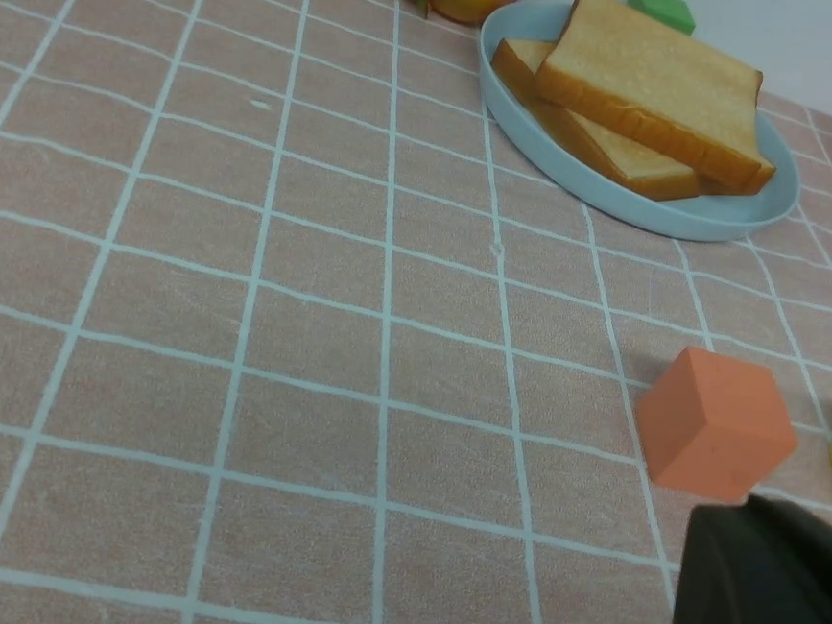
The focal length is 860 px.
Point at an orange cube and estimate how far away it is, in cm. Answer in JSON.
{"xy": [709, 421], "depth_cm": 28.2}
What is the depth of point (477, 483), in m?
0.268
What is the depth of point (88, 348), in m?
0.241
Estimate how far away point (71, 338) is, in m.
0.241
